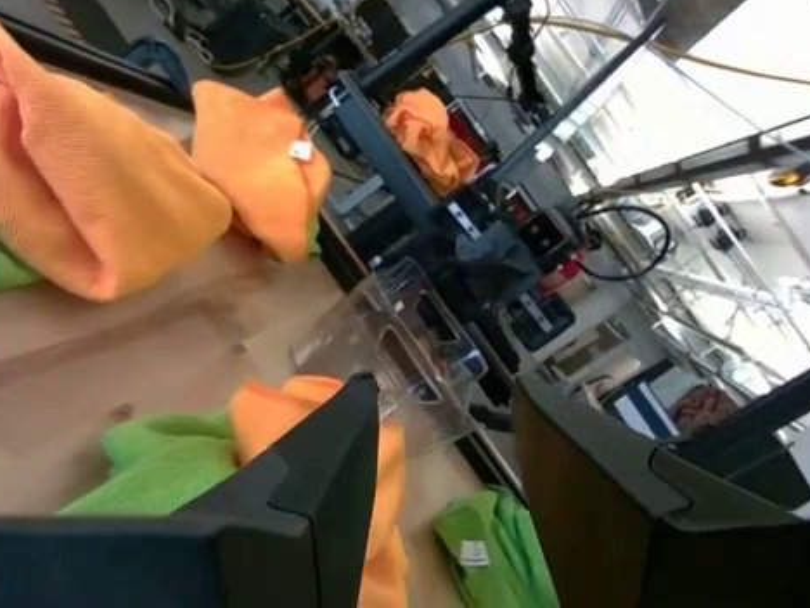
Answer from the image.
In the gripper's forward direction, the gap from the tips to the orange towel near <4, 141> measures 18.4 cm.
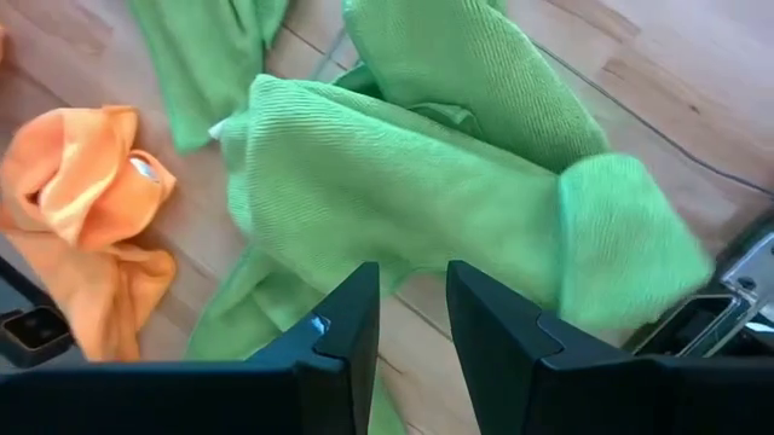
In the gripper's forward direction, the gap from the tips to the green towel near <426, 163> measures 10.4 cm.
